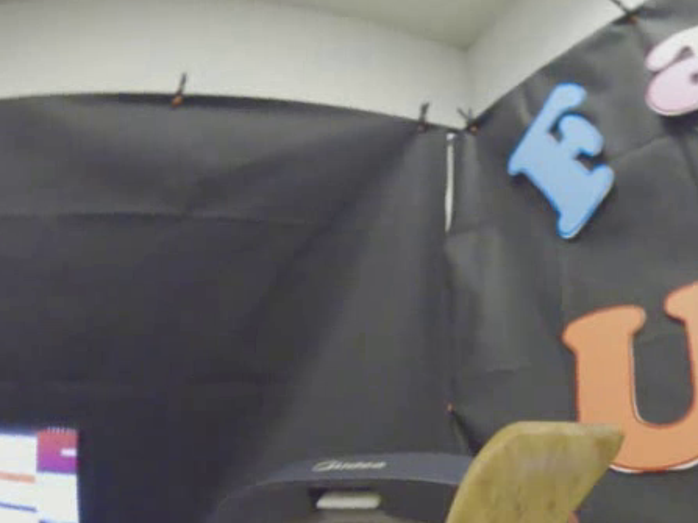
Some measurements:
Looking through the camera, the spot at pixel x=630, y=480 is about 65 cm away.
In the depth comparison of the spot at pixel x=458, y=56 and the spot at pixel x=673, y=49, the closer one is the spot at pixel x=673, y=49.
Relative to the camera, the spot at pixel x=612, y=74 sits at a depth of 94 cm.
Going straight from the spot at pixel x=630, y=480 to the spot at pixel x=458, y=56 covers 203 cm.
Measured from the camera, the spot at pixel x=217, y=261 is 119 cm away.
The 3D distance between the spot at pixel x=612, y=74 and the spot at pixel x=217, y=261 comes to 98 cm.
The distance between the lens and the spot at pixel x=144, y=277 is 113 cm.
